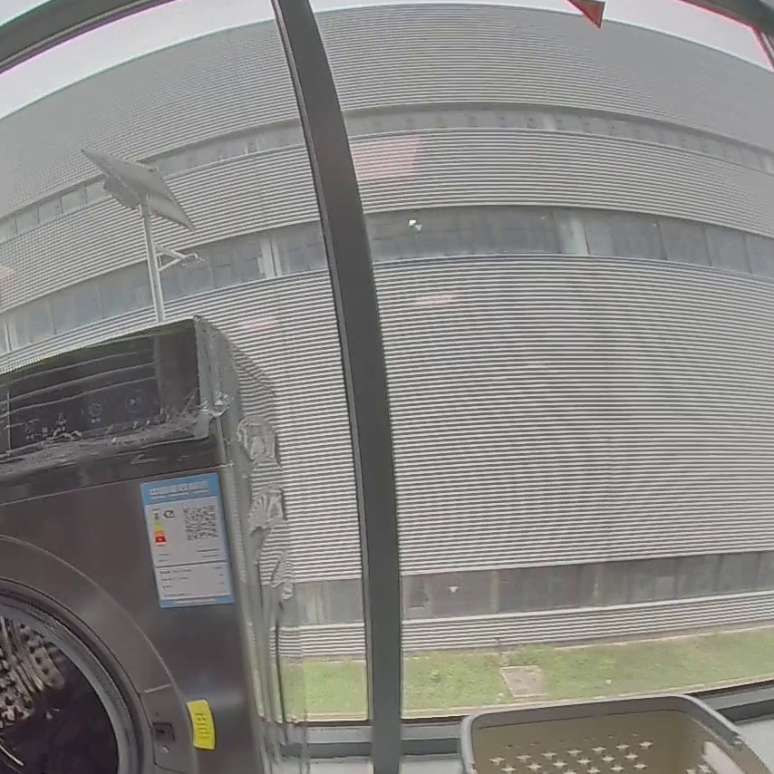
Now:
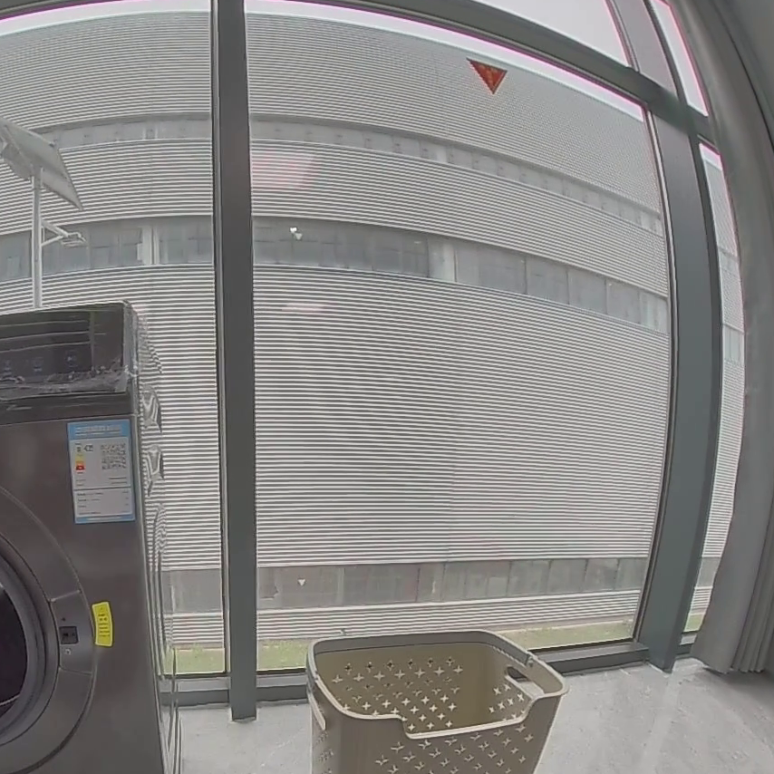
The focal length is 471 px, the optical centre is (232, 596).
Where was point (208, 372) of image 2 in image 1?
[337, 381]
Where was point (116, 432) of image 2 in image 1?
[201, 491]
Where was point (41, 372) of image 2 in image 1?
[100, 424]
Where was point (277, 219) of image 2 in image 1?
[394, 213]
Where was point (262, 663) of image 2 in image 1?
[408, 707]
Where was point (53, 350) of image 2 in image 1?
[112, 393]
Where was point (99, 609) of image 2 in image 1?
[195, 707]
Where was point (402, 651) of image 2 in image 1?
[577, 721]
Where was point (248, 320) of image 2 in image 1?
[373, 321]
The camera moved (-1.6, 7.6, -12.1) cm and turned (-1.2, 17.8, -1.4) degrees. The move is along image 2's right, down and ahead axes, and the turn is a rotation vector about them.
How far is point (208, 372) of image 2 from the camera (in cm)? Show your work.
Same point in image 1: (337, 381)
Lens distortion: too large to triangulate
Depth: about 105.3 cm
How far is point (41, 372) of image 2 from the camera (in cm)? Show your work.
Same point in image 1: (100, 424)
Lens distortion: too large to triangulate
Depth: about 43.6 cm
